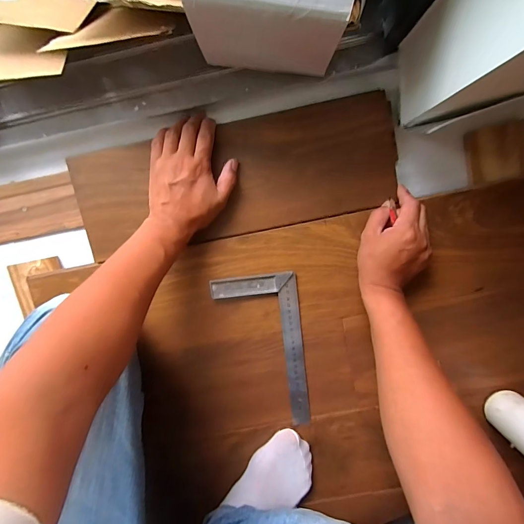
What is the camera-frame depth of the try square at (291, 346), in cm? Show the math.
Edges: (277, 272), (295, 425)
True span parallel to the image plane ≈ 23.6 cm
Apparent span = sqrt((295 - 277)^2 + (425 - 272)^2) = 154 px
Focal length ≈ 330 px
Distance = focal length * true span / apparent span = 330 * 23.6 / 154 = 50.6 cm
